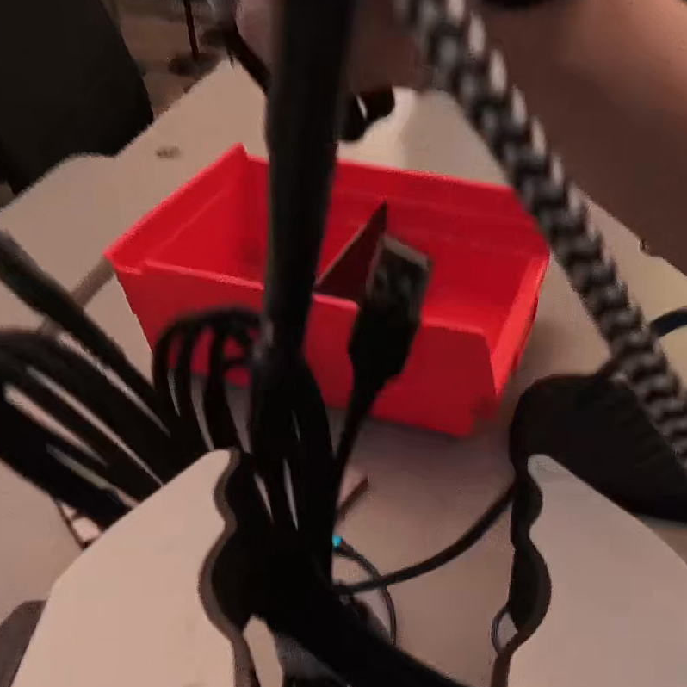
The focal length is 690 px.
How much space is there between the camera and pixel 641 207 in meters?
0.28

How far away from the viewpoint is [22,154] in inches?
40.60

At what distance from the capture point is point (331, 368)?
20.12 inches

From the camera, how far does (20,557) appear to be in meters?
0.43

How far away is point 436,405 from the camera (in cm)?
49.9

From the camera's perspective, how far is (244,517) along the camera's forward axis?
0.12m

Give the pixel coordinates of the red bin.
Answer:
(455,306)

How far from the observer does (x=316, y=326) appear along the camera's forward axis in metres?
0.50
